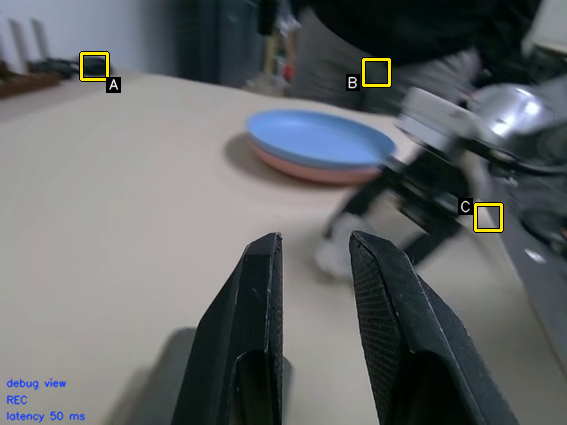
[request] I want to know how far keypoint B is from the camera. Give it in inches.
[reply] 32.0
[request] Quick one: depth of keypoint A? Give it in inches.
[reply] 26.5
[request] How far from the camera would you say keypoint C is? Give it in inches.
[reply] 14.9
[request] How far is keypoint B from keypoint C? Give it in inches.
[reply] 21.7
